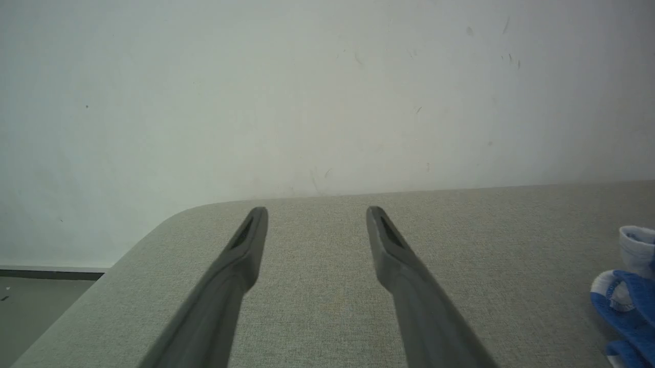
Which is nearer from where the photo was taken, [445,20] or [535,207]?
[535,207]

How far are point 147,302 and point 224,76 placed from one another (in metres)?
0.417

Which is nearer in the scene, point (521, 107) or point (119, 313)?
point (119, 313)

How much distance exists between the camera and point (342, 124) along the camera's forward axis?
0.540m

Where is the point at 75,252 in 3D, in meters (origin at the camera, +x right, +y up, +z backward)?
(-0.876, -0.263, -0.842)

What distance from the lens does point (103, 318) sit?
27.8 centimetres

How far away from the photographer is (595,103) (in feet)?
1.537

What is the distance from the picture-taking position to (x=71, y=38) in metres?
0.482

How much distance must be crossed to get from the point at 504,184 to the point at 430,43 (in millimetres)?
366

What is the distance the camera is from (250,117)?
54.9 centimetres

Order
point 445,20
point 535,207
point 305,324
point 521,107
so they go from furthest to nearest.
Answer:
point 521,107 > point 445,20 > point 535,207 > point 305,324

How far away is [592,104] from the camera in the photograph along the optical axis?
1.545ft

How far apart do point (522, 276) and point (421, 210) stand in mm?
150

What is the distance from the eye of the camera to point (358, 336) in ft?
0.706

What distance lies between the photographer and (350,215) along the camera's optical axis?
1.287ft

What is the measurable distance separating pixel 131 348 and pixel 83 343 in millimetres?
70

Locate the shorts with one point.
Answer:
[627, 306]

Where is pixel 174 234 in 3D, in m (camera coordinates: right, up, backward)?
(-0.254, -0.095, -0.419)
